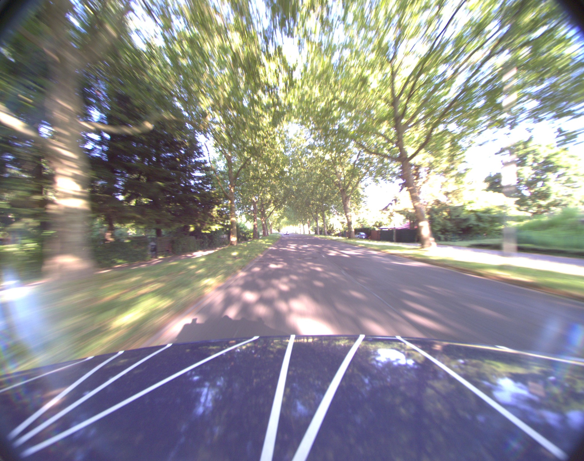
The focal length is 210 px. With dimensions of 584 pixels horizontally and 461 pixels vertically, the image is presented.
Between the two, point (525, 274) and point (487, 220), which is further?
point (487, 220)

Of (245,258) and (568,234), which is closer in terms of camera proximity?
(245,258)

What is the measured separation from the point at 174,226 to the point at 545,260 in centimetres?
2208

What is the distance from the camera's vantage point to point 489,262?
8628mm

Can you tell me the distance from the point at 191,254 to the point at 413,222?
23498 mm

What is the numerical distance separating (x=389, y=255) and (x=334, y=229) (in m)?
49.7

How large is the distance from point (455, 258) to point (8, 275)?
1901cm

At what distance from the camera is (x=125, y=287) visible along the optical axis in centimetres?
559

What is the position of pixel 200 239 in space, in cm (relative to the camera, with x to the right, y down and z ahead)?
(-1155, 80, 2560)

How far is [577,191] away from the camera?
92.7 feet

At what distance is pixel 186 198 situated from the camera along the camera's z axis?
18112 mm

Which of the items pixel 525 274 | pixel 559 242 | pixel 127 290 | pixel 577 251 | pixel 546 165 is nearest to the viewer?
pixel 127 290

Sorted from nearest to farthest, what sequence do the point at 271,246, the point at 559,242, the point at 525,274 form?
the point at 525,274
the point at 559,242
the point at 271,246

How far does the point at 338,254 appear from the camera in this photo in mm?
13364

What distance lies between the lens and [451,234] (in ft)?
76.4

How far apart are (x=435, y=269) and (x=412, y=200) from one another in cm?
555

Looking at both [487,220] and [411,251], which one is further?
[487,220]

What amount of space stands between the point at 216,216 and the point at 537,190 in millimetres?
41566

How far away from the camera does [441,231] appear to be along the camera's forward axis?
78.4 feet

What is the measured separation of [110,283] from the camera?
5.86 m

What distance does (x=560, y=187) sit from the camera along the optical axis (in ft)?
89.7

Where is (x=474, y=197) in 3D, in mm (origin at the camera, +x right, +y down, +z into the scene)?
(20371, -3996, 23073)

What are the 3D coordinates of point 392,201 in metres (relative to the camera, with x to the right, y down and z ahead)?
(13.48, -4.20, 27.90)
